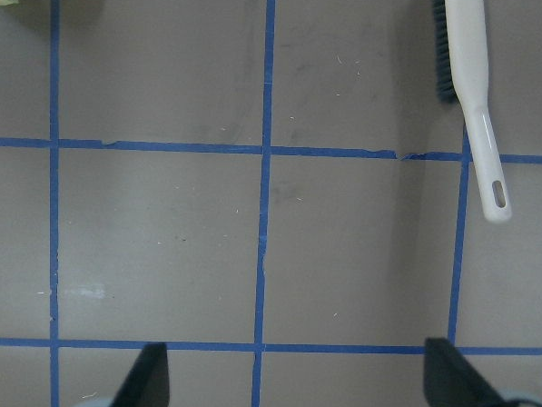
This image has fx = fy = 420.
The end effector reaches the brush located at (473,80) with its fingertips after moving 204 millimeters right, 150 millimeters up and 293 millimeters forward.
